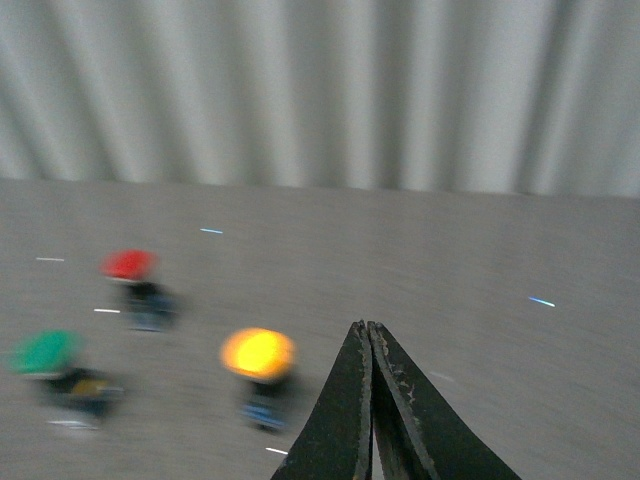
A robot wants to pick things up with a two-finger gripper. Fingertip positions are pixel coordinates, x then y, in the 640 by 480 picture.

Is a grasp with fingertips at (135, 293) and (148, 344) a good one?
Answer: No

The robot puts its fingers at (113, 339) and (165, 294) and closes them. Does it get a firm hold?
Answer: No

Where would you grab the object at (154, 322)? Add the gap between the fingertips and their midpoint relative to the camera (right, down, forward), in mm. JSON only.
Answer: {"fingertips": [[106, 295], [164, 274]], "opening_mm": 55, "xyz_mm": [-178, 39, 383]}

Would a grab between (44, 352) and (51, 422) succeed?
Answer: Yes

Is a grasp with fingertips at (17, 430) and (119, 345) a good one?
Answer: Yes

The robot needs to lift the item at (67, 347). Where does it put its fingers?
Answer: [[19, 402], [99, 354]]

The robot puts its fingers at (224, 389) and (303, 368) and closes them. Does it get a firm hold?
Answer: Yes

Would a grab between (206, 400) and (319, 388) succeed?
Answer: Yes

